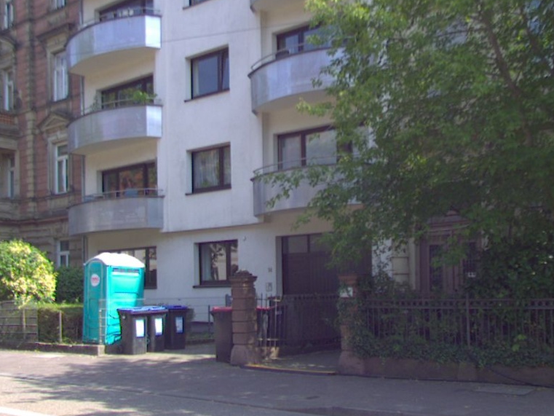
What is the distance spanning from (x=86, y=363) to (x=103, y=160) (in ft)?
39.1

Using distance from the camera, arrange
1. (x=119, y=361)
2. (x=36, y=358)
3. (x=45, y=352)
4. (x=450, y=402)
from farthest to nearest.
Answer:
(x=45, y=352), (x=36, y=358), (x=119, y=361), (x=450, y=402)

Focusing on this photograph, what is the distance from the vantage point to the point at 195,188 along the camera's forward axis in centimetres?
2330

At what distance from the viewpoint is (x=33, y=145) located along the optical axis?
29341 millimetres

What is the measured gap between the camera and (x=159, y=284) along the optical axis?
23.9 m

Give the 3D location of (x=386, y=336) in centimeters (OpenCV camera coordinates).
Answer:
(181, 207, 1185)

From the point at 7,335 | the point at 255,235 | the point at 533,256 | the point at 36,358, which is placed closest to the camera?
the point at 533,256

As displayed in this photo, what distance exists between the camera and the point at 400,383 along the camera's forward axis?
10.7 metres

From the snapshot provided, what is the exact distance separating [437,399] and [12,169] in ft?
82.9

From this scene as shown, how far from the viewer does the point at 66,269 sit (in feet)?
79.2

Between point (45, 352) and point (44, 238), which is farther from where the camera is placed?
point (44, 238)

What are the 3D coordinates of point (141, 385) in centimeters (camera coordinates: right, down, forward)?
(-228, 291, 1198)

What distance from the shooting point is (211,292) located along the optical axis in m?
22.3

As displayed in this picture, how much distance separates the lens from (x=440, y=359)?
11027mm

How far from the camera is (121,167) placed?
25.8m

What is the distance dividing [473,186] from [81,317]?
34.5 ft

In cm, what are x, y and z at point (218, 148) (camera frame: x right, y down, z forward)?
(-179, -173, 2252)

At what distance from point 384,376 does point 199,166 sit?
13190 millimetres

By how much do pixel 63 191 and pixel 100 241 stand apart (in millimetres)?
5789

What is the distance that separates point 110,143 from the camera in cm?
2471

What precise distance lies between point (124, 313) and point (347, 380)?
23.1 ft

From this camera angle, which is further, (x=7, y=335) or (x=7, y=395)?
(x=7, y=335)

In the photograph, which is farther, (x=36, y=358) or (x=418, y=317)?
(x=36, y=358)
